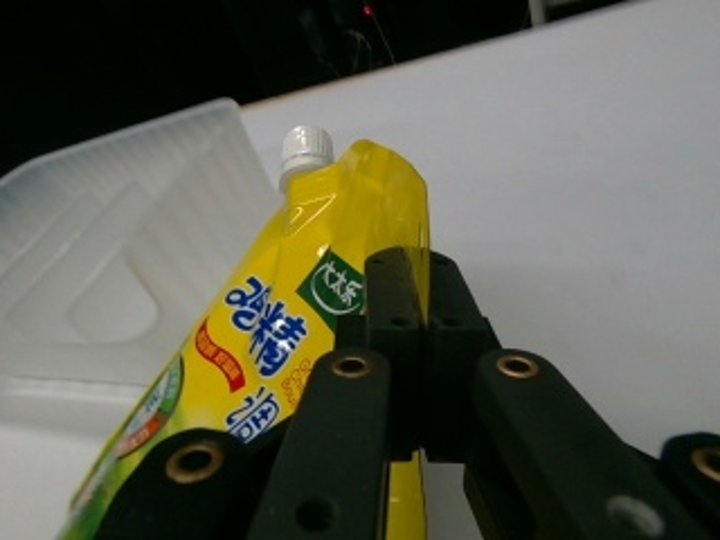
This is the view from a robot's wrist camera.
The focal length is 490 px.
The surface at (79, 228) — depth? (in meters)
0.370
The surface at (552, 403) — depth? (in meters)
0.063
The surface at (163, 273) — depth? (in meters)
0.238
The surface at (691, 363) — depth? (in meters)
0.157
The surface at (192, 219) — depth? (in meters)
0.254
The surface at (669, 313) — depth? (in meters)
0.172
